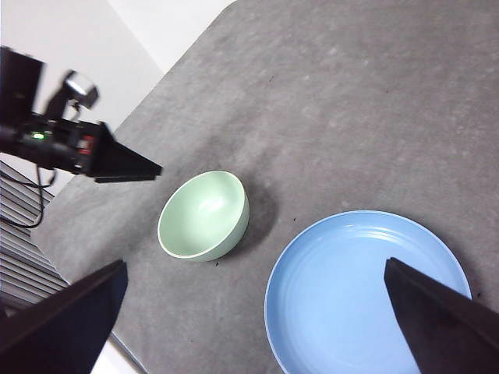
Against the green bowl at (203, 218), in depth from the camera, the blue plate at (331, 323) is closer.
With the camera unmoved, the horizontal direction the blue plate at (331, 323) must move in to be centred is left.
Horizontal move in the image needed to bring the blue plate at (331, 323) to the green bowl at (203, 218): left.
